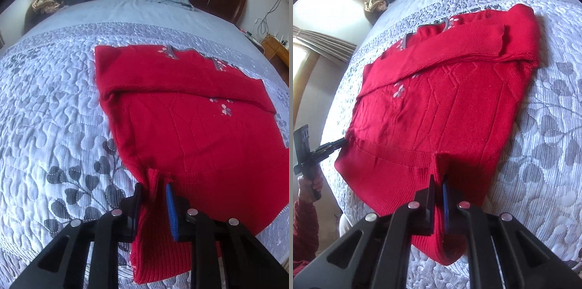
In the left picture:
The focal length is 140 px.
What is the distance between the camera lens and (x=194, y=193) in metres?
0.148

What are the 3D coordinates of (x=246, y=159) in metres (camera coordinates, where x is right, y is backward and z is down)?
(0.170, -0.184, 0.024)

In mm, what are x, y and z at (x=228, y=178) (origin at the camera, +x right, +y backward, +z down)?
(118, -163, 47)

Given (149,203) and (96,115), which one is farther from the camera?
(96,115)

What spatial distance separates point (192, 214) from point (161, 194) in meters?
0.065

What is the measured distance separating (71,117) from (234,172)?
0.249m

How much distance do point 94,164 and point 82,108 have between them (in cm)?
9.0

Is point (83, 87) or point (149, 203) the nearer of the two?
point (149, 203)

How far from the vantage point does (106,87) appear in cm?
19.0

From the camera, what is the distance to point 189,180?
0.155m

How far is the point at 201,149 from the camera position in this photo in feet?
0.594

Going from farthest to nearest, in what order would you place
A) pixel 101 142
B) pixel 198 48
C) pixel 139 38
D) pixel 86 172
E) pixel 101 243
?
pixel 198 48 → pixel 139 38 → pixel 101 142 → pixel 86 172 → pixel 101 243

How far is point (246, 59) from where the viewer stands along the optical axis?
42.3 centimetres

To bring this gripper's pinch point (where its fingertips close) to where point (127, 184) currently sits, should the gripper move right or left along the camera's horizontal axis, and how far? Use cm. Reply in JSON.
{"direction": "left", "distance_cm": 2.7}

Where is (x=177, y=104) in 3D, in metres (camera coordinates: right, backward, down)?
(0.053, -0.213, -0.066)

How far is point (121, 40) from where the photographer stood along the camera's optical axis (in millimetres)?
292

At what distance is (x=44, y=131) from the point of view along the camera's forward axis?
0.507 feet

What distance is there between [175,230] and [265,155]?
0.269m

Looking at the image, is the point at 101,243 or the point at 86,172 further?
the point at 86,172

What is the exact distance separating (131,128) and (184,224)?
135mm

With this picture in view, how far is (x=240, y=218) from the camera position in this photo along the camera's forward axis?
137 mm

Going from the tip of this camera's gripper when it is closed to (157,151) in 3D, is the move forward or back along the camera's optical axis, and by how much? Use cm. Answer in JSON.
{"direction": "forward", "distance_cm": 4.1}

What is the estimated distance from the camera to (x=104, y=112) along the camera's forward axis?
0.602 ft

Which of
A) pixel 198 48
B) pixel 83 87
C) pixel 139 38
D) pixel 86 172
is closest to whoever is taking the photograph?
pixel 86 172

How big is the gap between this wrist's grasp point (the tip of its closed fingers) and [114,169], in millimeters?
52

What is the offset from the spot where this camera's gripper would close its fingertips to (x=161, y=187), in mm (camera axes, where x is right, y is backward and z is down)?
(9, -7, 3)

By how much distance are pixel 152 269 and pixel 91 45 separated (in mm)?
434
